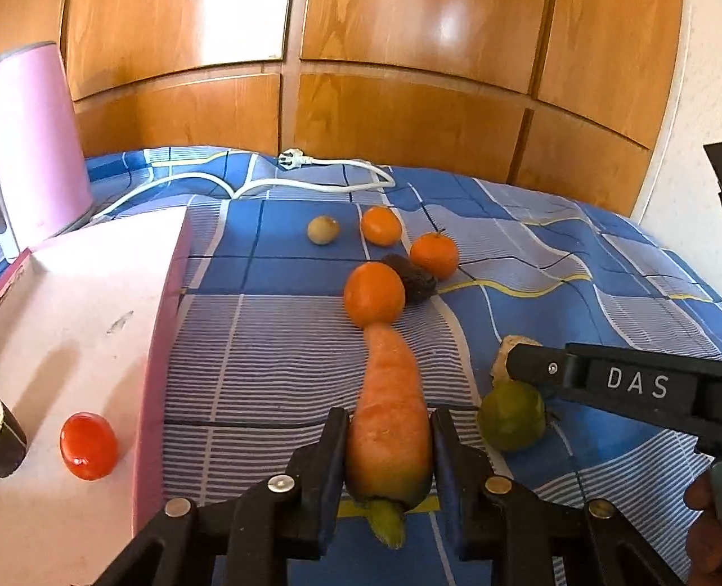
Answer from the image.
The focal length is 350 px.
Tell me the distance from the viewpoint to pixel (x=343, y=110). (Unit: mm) 456
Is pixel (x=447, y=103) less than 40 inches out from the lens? yes
